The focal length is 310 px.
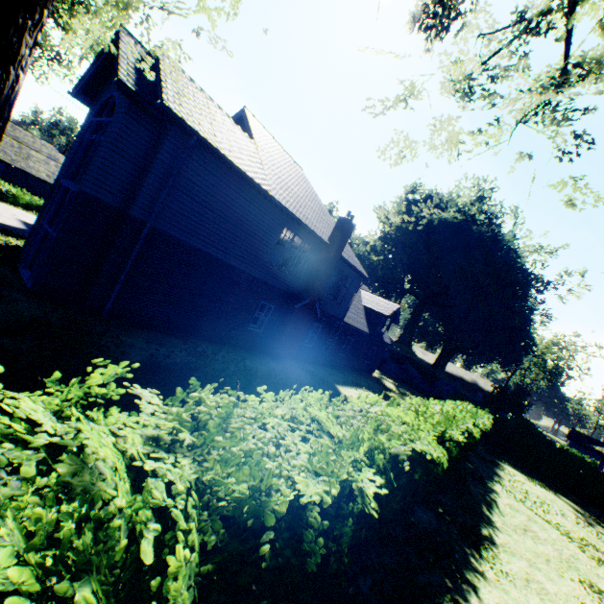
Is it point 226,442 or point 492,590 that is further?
point 492,590

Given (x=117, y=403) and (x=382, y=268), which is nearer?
(x=117, y=403)

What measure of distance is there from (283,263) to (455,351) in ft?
178

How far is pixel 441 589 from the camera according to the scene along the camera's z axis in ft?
19.2

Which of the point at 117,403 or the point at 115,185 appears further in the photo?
the point at 115,185

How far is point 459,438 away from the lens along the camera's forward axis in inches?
377

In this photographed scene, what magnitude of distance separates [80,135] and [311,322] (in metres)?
13.4

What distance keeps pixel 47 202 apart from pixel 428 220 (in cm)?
4726

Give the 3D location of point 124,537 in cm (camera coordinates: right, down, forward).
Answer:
(-94, 125, 163)

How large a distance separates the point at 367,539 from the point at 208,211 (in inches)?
434

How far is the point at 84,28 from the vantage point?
4262 millimetres

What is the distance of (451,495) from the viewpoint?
11.0 meters

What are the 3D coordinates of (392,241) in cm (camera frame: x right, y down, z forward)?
(1572, -1053, 5331)

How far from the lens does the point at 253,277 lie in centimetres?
1455

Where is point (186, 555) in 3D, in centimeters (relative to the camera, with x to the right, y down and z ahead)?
(-68, 149, 181)

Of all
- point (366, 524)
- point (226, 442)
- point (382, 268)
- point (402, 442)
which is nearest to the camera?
point (226, 442)

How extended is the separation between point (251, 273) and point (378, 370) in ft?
91.5

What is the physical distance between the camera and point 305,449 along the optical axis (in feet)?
11.4

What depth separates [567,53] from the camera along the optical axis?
4517 mm

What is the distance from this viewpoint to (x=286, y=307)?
671 inches

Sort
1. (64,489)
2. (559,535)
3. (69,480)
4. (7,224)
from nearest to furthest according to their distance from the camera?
(69,480), (64,489), (559,535), (7,224)

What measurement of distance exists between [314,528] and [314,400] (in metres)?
3.09

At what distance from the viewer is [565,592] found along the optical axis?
8.25 m
